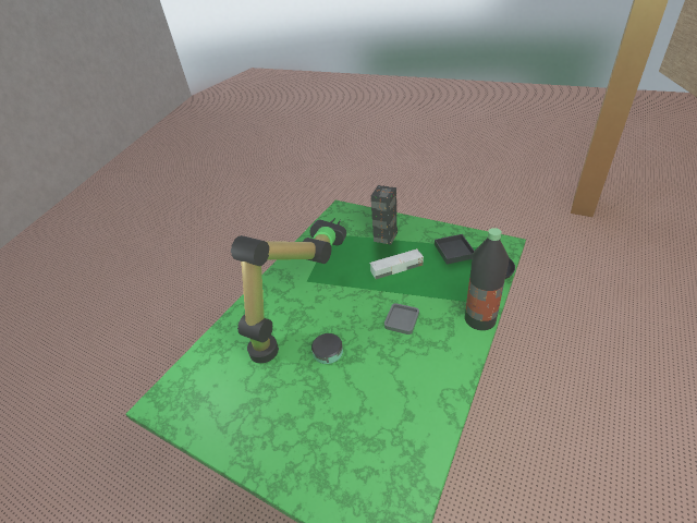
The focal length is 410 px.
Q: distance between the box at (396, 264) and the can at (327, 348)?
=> Roughly 0.39 meters.
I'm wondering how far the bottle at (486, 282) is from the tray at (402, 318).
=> Roughly 0.28 meters in a straight line.
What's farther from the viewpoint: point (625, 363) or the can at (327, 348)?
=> Point (625, 363) is the farther one.
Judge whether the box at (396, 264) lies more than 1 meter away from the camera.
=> Yes.
